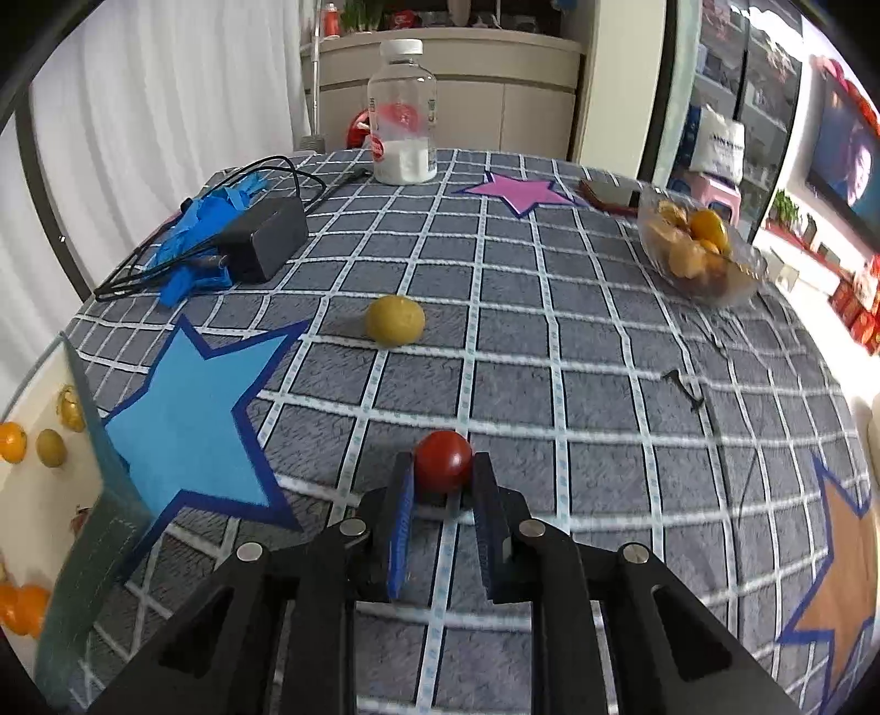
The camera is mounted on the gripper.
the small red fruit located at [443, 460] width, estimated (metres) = 0.020
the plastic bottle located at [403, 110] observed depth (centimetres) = 24.8
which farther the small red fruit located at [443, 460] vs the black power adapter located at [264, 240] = black power adapter
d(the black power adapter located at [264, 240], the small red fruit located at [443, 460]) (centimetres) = 18.5
